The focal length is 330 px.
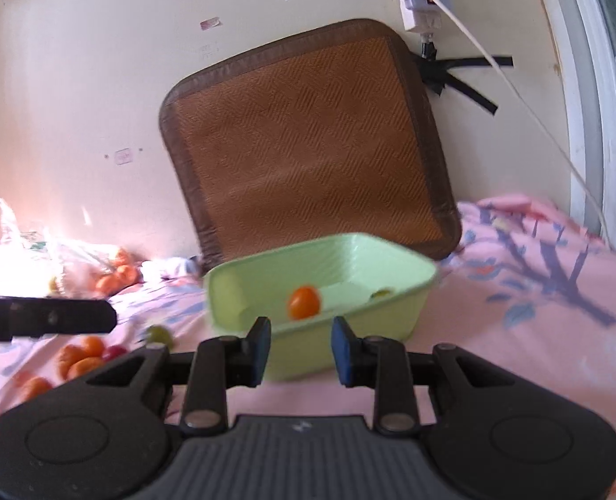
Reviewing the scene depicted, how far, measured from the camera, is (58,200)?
20.08 inches

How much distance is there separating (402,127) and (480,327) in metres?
0.285

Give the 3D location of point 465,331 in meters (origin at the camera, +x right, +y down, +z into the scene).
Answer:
(0.123, 0.063, 0.231)

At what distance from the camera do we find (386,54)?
37.8 cm

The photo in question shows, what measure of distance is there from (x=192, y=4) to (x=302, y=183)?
1.120 ft

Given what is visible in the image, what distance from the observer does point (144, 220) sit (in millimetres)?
509

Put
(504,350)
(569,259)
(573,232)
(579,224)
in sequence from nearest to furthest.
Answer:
(504,350)
(569,259)
(573,232)
(579,224)

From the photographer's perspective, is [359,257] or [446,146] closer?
[359,257]

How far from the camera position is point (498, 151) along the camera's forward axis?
0.423 meters

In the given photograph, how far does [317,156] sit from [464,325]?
0.958 feet

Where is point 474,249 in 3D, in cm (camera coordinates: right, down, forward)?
(21.0, 0.0, 38.0)

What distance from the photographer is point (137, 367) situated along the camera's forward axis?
0.078 m

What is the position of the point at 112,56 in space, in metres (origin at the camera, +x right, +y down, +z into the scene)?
(-0.329, -0.328, 0.416)

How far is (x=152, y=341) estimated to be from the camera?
0.878ft

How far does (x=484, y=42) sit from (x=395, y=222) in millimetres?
318

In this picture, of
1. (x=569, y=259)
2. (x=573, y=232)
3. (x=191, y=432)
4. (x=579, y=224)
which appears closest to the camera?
(x=191, y=432)

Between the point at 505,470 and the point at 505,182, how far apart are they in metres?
0.503

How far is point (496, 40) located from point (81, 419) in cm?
57.9

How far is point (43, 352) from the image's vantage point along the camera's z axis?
0.895 feet

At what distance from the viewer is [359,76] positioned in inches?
15.45

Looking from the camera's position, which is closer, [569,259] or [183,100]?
[569,259]

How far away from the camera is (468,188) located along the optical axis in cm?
44.5
